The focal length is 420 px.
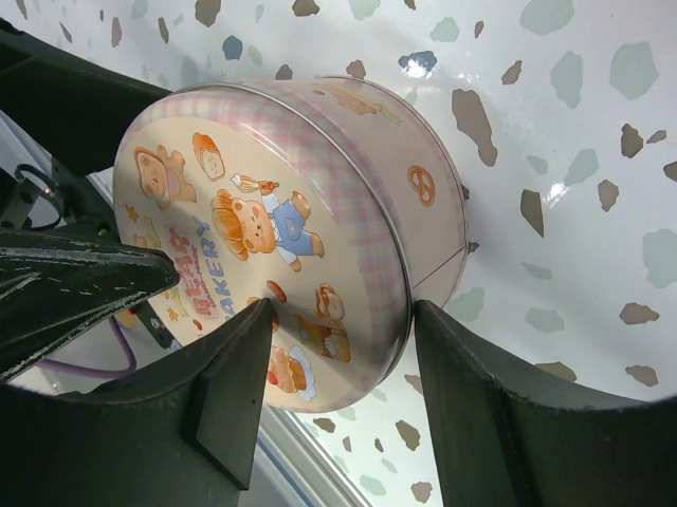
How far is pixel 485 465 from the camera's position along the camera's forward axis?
0.075 m

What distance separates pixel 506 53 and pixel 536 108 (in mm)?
22

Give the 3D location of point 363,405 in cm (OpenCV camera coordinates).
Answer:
(1.0, 8.8, 25.2)

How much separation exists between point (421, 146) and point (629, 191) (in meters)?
0.070

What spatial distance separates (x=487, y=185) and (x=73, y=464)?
0.152 meters

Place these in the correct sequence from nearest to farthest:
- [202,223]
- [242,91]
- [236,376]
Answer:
1. [236,376]
2. [242,91]
3. [202,223]

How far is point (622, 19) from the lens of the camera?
121 millimetres

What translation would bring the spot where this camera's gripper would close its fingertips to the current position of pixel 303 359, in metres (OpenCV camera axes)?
(-0.015, 0.019, 0.003)

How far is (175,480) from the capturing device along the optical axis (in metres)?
0.069

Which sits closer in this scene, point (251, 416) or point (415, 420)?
point (251, 416)

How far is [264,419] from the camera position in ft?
1.068

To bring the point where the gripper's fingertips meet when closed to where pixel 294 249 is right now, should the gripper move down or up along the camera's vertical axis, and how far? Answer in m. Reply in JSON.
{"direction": "up", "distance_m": 0.021}

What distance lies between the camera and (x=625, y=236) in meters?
0.139

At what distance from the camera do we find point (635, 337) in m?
0.148

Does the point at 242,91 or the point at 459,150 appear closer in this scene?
the point at 242,91

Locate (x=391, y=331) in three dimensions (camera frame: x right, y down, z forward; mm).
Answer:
(14, 22, 131)

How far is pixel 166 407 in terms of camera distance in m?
0.063

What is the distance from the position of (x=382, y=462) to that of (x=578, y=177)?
20.3 cm

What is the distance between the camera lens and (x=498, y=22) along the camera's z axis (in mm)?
140

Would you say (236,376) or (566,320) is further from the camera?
(566,320)

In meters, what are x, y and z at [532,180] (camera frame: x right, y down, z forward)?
(0.068, -0.029, 0.151)

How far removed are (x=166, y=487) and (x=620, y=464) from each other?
0.215 feet

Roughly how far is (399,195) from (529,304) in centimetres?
7.8

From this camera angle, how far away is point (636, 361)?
0.150 m

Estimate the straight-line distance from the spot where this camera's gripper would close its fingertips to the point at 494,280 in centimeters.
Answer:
6.8

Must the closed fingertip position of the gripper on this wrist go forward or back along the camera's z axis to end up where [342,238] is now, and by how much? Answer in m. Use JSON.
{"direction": "back", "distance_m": 0.032}

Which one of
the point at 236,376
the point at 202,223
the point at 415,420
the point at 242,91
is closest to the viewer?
the point at 236,376
